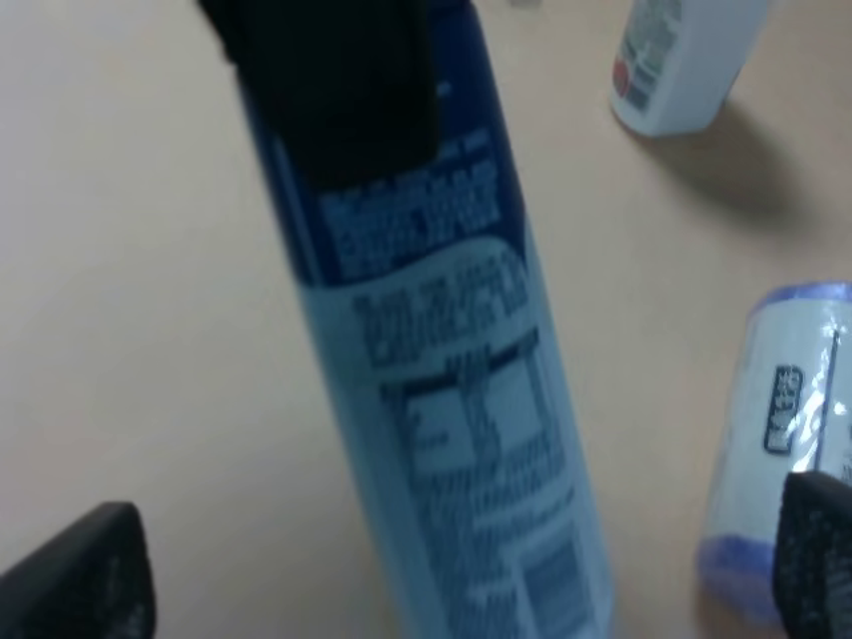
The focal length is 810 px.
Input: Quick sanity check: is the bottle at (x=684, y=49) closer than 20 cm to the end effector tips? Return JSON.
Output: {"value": false}
